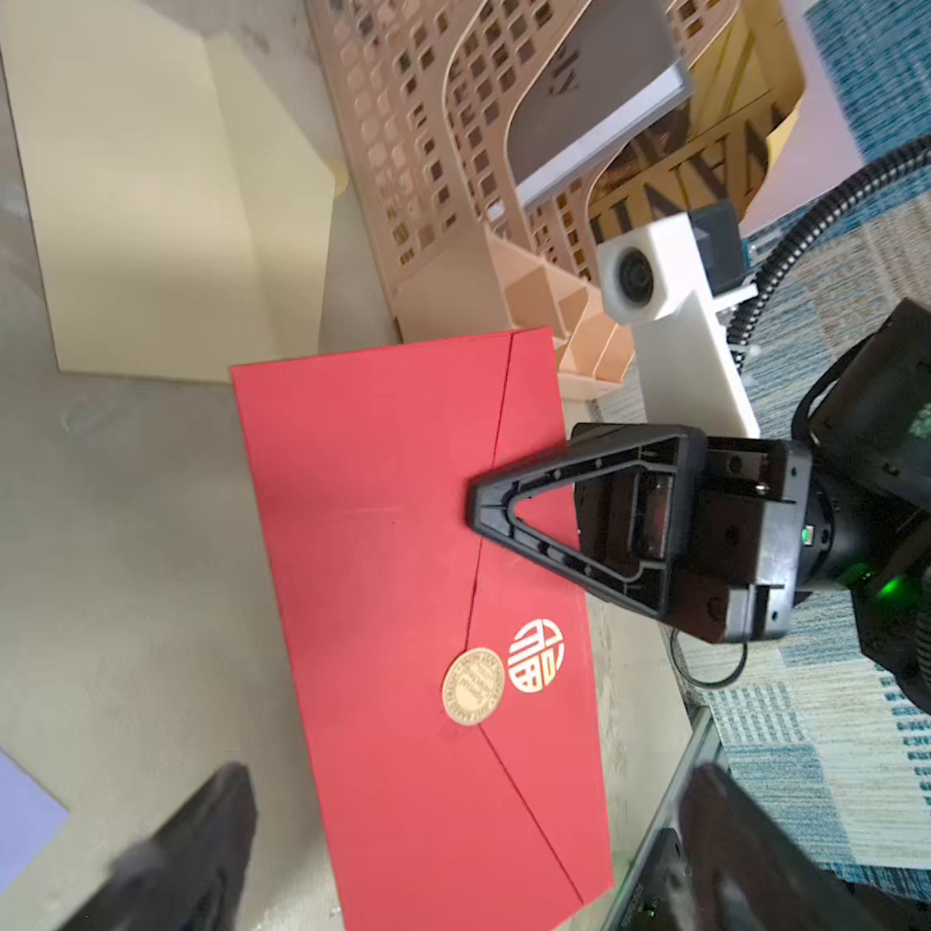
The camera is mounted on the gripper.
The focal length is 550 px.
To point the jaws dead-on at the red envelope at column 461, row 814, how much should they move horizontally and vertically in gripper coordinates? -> Left: 0.6 cm, down: 11.2 cm
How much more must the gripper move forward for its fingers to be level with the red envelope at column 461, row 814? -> Approx. 6.9 cm
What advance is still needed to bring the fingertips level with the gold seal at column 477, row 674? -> Approx. 9.1 cm
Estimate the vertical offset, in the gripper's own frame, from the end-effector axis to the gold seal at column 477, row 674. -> Down: 6.7 cm
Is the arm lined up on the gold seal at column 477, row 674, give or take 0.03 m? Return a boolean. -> False
